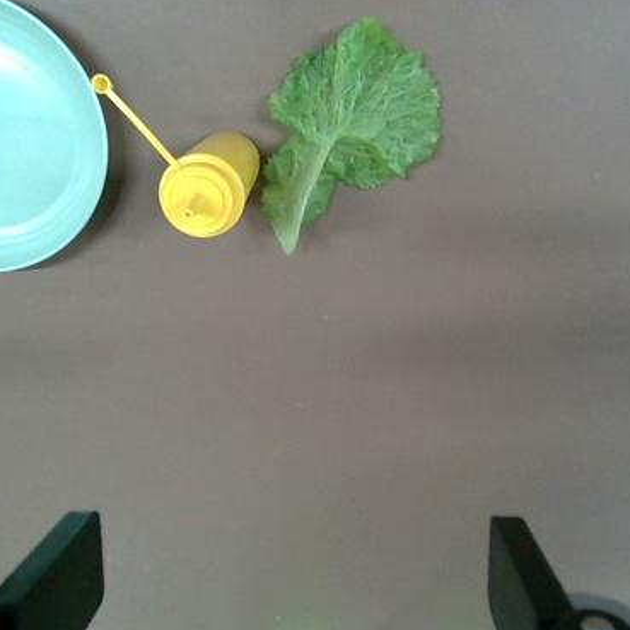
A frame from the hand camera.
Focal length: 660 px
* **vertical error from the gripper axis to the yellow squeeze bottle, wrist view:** up by 93 mm
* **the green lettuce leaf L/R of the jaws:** right
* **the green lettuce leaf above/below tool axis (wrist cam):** up by 147 mm
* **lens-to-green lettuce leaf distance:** 473 mm
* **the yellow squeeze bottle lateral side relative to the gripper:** left
